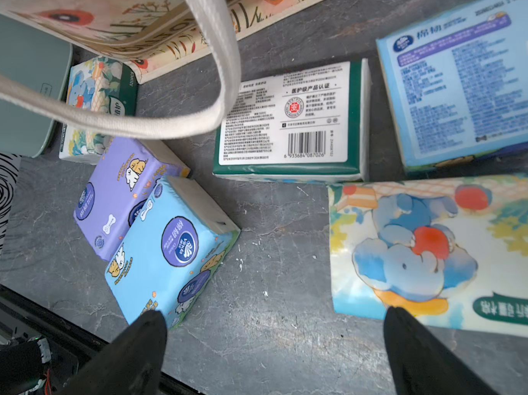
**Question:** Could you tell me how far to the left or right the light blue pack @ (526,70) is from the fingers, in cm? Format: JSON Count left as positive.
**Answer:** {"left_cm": -14.8}

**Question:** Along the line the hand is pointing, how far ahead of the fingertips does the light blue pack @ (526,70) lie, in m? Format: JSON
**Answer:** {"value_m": 0.101}

